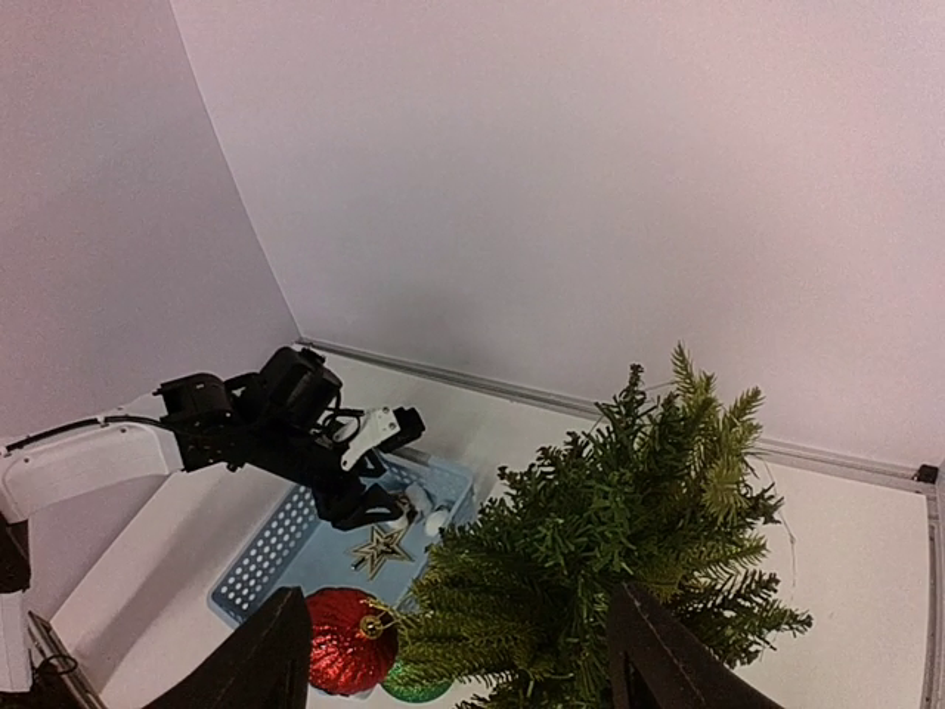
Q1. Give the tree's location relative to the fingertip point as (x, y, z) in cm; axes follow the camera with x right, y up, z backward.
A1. 7.5, -0.6, -9.7

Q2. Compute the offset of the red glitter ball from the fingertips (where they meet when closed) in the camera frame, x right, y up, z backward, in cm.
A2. -5.0, -8.8, -11.0

